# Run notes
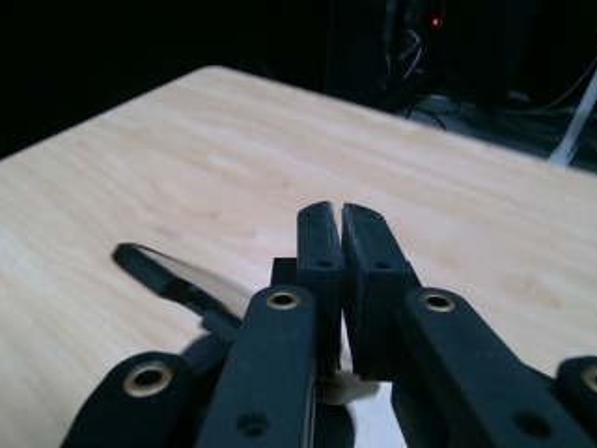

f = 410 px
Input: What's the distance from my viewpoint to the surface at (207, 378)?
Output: The range from the camera to the surface at (207, 378) is 0.064 metres.
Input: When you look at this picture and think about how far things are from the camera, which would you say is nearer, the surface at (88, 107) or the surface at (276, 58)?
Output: Of the surface at (88, 107) and the surface at (276, 58), nearest the camera position is the surface at (88, 107).
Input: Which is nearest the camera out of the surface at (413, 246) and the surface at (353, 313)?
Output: Between the surface at (413, 246) and the surface at (353, 313), the one closer to the camera is the surface at (353, 313).
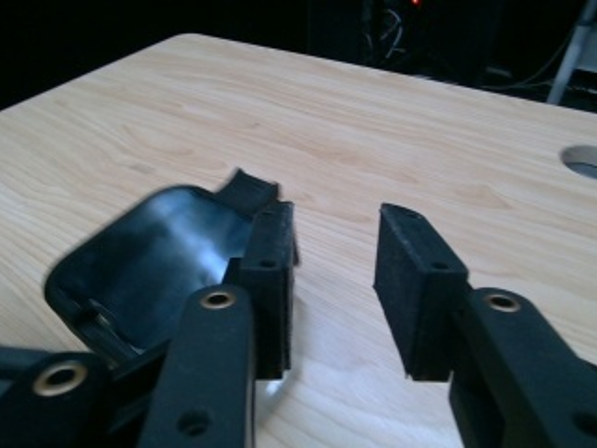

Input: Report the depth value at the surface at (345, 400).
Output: The estimated depth of the surface at (345, 400) from the camera is 0.195 metres.
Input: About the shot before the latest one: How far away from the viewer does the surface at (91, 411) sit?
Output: The range from the camera to the surface at (91, 411) is 0.052 metres.
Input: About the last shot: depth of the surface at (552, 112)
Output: Looking through the camera, the surface at (552, 112) is about 0.376 metres away.
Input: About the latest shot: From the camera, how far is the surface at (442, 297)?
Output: The camera is separated from the surface at (442, 297) by 0.075 metres.
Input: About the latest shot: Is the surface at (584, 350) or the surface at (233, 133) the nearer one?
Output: Of the surface at (584, 350) and the surface at (233, 133), the shallower in depth is the surface at (584, 350).
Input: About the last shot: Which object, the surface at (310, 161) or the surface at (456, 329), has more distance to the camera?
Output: Comparing how far the surface at (310, 161) and the surface at (456, 329) are from the camera, the farther is the surface at (310, 161).
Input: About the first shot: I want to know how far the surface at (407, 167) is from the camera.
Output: Looking through the camera, the surface at (407, 167) is about 0.386 metres away.
